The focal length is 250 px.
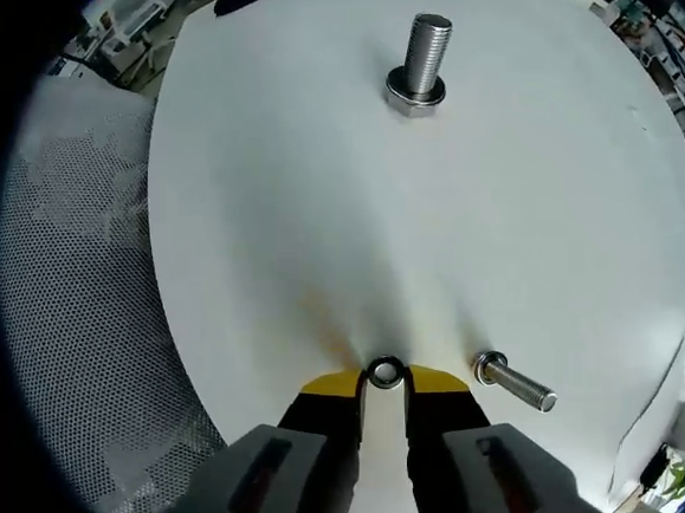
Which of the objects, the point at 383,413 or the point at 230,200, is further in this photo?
the point at 230,200

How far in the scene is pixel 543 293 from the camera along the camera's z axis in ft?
0.379

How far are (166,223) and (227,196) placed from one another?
0.056 metres

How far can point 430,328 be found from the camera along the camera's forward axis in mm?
121

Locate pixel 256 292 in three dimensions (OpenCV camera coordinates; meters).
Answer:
(-0.048, 0.020, 0.132)

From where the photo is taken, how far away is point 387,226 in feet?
0.423

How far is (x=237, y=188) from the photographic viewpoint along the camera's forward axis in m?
0.141

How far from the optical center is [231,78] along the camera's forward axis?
157 mm

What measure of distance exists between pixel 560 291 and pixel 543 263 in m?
0.024

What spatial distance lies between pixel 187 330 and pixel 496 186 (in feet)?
0.697

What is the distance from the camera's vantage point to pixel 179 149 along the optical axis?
5.99 inches

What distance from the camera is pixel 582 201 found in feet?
0.387

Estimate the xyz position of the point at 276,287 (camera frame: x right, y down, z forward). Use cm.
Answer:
(-3.6, 1.7, 13.1)

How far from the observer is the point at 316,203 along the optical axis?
0.440 ft

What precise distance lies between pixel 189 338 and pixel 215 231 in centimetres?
7.1

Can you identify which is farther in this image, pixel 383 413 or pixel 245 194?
pixel 245 194

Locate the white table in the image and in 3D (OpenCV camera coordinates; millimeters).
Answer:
(285, 214), at (-32, -23, 135)
